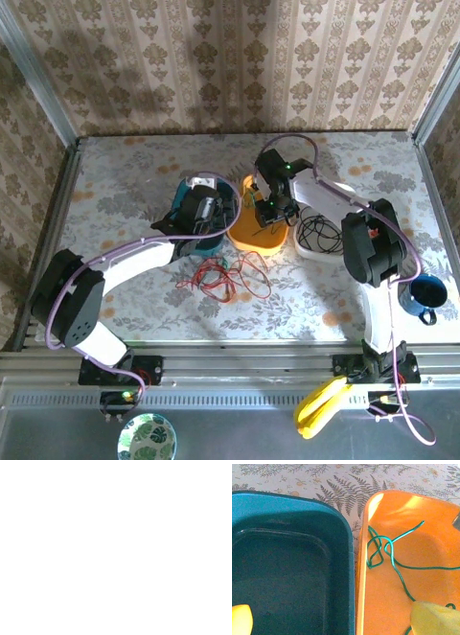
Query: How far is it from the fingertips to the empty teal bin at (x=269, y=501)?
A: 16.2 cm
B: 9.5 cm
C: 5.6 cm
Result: A
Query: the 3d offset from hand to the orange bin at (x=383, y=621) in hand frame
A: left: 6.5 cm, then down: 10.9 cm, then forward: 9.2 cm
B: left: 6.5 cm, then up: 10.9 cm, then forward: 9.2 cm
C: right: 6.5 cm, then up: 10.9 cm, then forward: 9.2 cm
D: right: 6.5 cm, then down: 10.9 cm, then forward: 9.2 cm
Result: D
